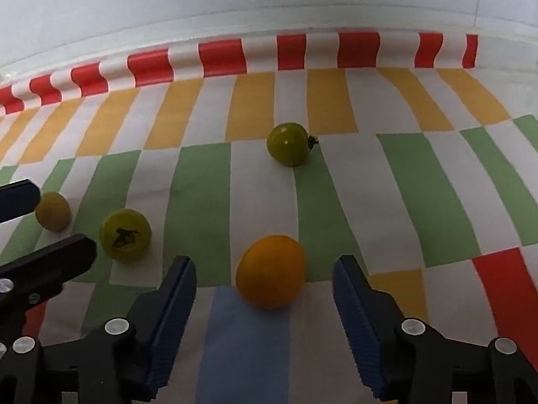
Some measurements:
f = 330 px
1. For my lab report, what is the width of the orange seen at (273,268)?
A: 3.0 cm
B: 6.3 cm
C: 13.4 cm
A
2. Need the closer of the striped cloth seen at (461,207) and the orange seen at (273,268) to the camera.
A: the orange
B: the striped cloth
A
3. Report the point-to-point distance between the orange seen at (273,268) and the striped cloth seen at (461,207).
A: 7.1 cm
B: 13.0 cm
B
